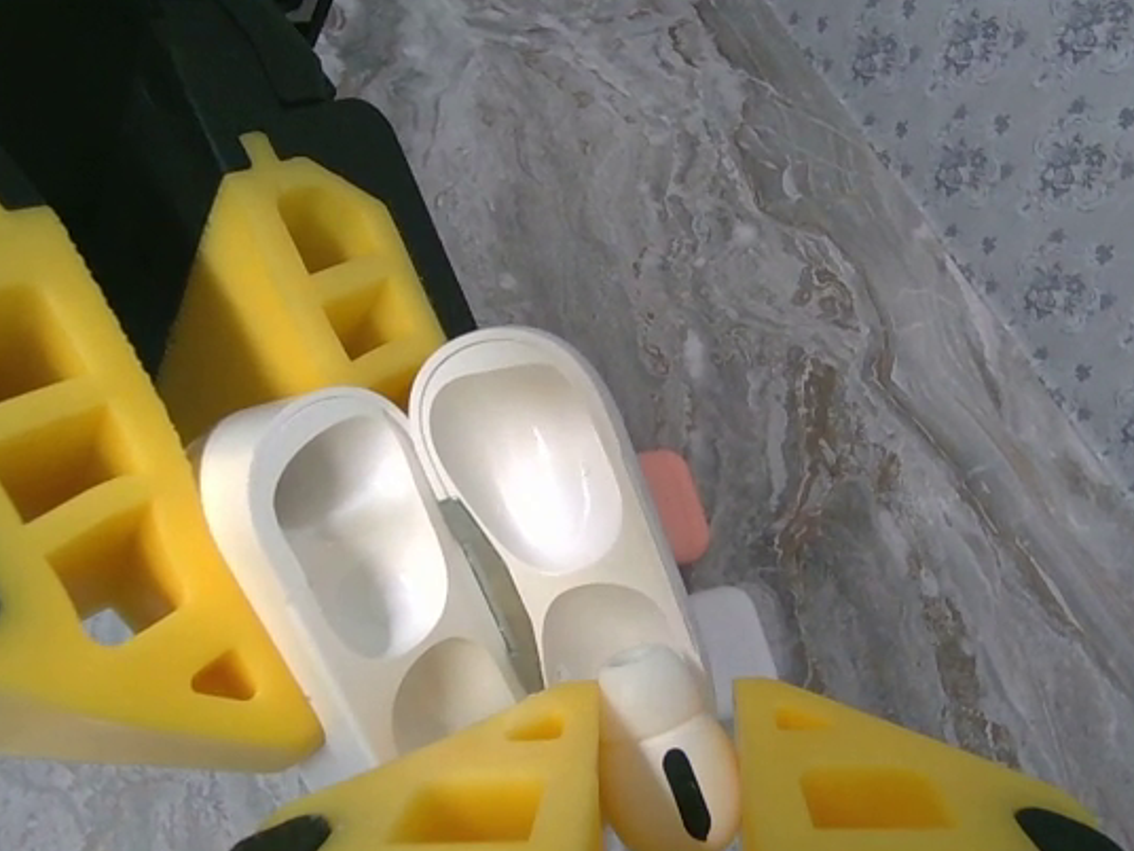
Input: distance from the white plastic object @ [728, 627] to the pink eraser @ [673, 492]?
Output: 7.1cm
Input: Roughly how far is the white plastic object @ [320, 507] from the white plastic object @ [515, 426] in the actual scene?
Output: 2.2cm
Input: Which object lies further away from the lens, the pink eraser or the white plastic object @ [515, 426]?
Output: The pink eraser
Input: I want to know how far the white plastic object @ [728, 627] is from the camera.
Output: 39.0cm
